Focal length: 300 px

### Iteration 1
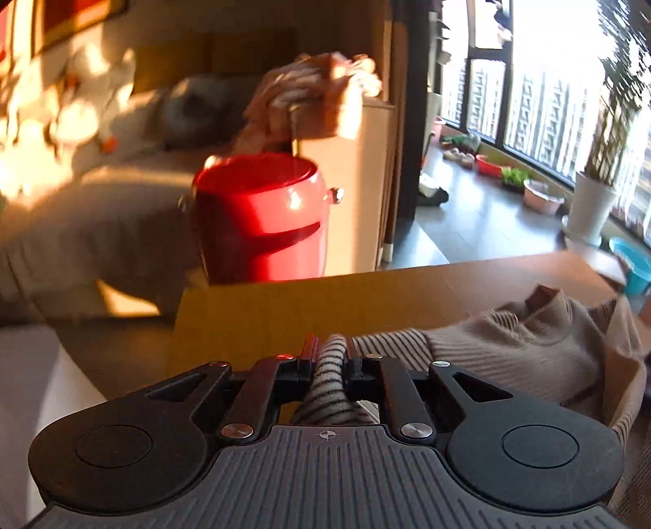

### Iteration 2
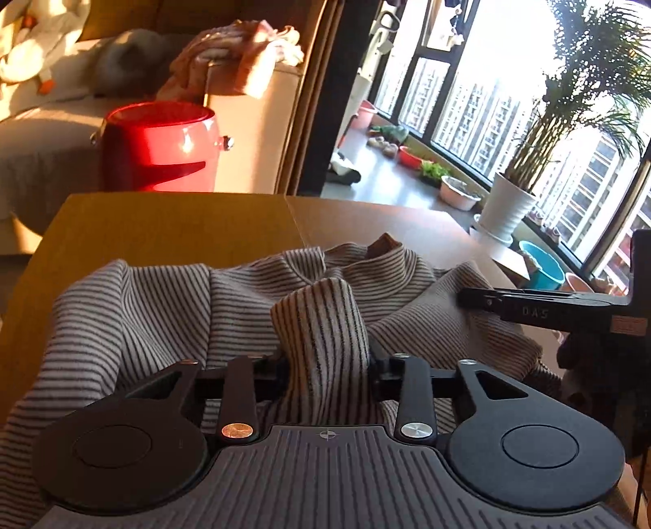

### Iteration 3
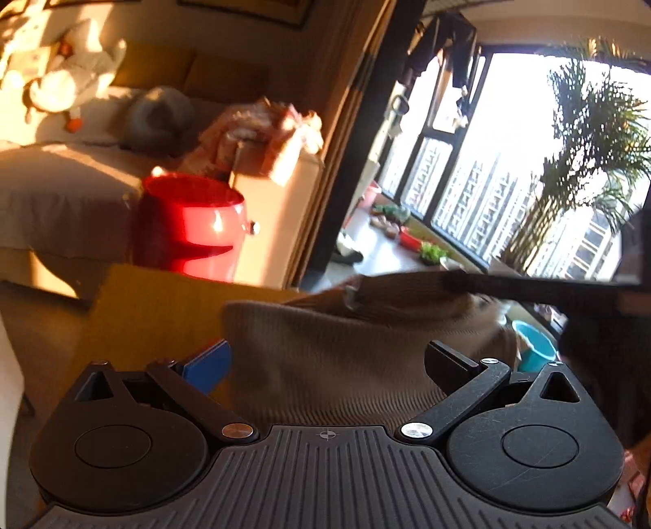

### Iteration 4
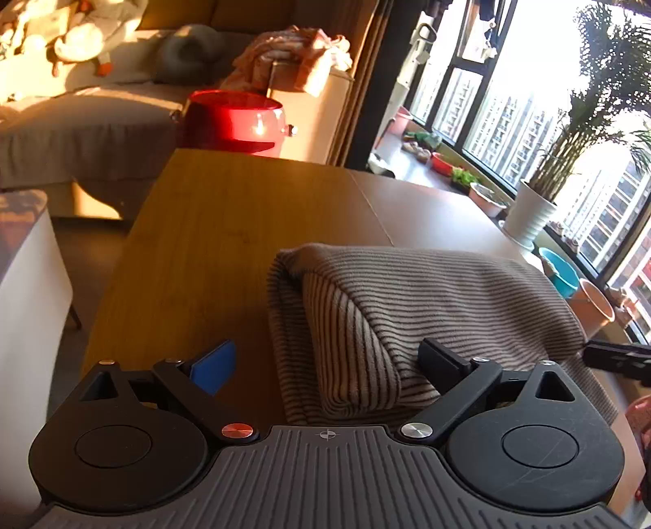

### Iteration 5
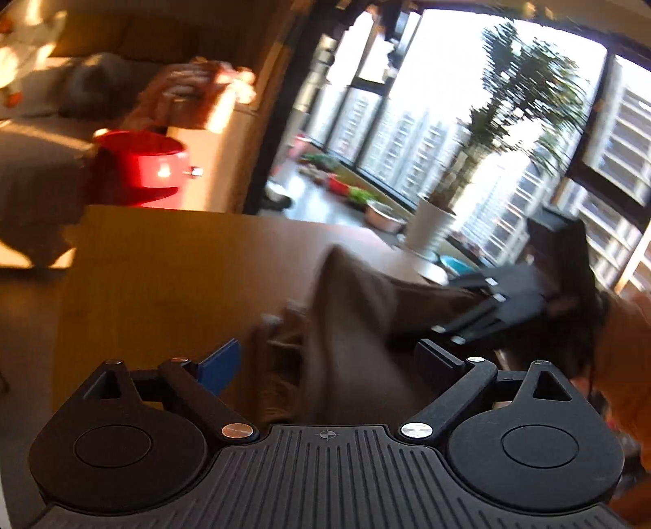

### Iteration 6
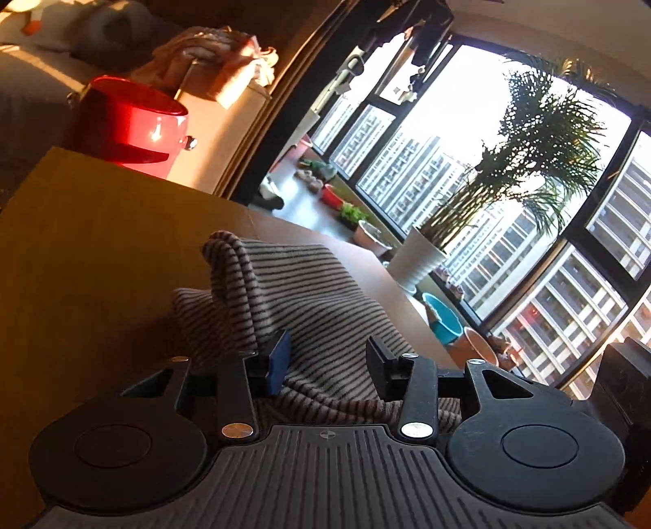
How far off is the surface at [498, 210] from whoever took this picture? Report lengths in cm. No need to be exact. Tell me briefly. 188 cm, roughly.
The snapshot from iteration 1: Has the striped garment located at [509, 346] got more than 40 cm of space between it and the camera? no
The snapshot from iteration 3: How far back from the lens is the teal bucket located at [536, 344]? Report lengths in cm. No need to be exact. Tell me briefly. 145 cm or so.
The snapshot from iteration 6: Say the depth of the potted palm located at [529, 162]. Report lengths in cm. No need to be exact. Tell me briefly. Close to 155 cm.
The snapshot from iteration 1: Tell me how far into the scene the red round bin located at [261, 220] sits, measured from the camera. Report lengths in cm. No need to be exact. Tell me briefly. It's about 43 cm away.
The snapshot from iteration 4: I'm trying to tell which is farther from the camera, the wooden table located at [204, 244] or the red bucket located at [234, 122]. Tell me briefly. The red bucket, by depth.
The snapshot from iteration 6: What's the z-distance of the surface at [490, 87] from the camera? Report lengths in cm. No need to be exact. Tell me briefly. Around 203 cm.
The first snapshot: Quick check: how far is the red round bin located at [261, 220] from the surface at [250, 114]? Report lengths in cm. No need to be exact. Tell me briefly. About 45 cm apart.
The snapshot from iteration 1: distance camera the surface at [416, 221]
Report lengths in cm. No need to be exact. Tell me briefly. Close to 147 cm.
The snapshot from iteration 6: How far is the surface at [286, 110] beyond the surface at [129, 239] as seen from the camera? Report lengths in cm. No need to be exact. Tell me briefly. Looks like 100 cm.
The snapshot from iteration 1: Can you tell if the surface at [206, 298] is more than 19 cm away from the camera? yes
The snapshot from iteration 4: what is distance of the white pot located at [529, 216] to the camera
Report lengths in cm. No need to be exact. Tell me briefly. Roughly 157 cm from the viewpoint.
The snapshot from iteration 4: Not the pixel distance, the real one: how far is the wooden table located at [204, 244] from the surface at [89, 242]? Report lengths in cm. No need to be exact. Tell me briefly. 91 cm or so.
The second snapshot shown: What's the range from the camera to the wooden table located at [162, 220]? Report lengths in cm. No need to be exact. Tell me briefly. 26 cm from the camera.
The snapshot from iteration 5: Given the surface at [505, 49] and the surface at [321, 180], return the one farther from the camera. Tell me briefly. I think the surface at [321, 180].
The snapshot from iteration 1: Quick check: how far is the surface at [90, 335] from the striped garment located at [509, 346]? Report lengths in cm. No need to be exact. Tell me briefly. Somewhere around 116 cm.
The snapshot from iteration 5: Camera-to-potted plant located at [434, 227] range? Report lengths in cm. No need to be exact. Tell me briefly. The potted plant located at [434, 227] sits about 190 cm away.
